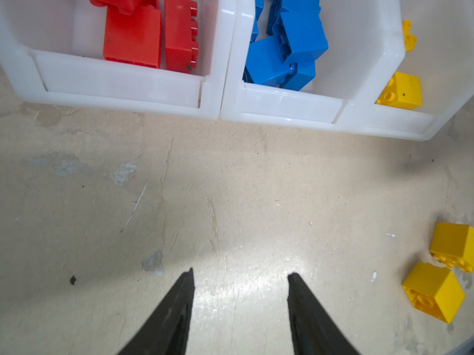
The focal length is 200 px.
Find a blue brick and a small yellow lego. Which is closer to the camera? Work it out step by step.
Blue brick: pixel (302, 42), depth ≈ 15.9 cm
Small yellow lego: pixel (432, 287), depth ≈ 20.6 cm
Comparison: 15.9 < 20.6
Closer to the camera: blue brick
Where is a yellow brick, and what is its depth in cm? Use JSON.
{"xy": [400, 95], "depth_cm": 21.3}
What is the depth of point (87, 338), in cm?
13.8
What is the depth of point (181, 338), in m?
0.080
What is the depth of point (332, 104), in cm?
17.0
